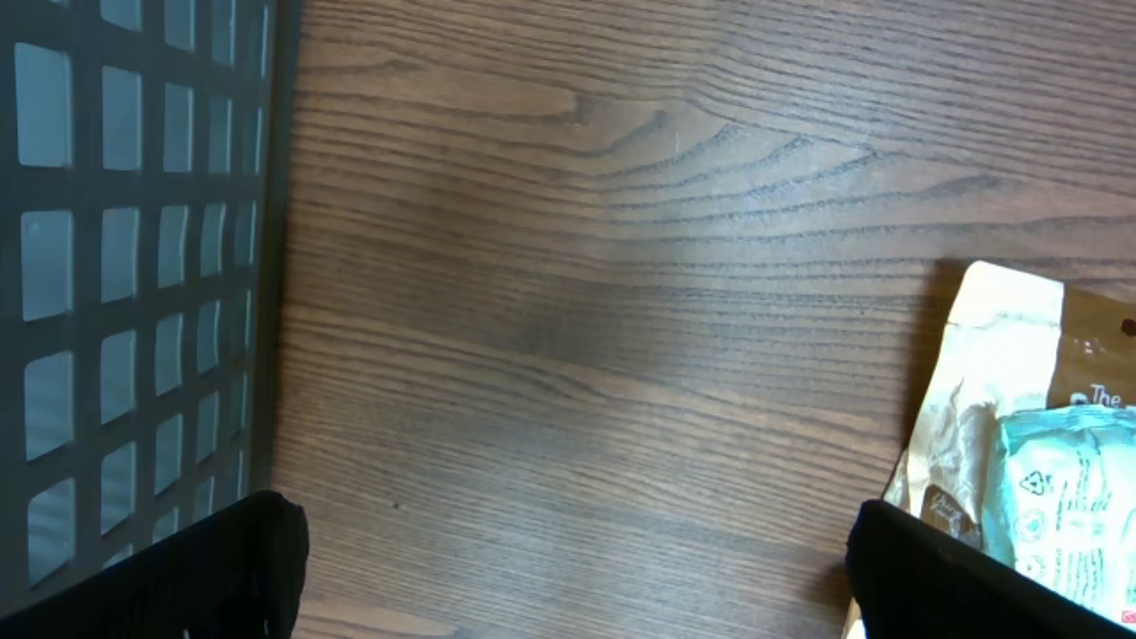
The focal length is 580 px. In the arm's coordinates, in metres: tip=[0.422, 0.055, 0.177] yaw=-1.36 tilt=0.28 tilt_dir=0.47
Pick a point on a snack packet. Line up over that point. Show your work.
Snack packet: pixel (1039, 343)
Where the gripper would land: (597, 321)
Error right in the image ≈ 0.187 m
Error up in the image ≈ -0.001 m
Image right, in the arm's axes = (cos(yaw), sin(yaw)) = (cos(-1.36), sin(-1.36)) = (0.209, -0.978)
Image up, in the arm's axes = (-sin(yaw), cos(yaw)) = (0.978, 0.209)
Move = error right · image right + error up · image up = 0.187 · (0.209, -0.978) + (-0.001) · (0.978, 0.209) = (0.038, -0.183) m
New position = tip + move = (0.422, 0.055) + (0.038, -0.183) = (0.460, -0.128) m
Length of the move = √(0.038² + (-0.183)²) = 0.187 m
Lined up to begin with (within 0.02 m)? 0.187 ≥ 0.02, so no
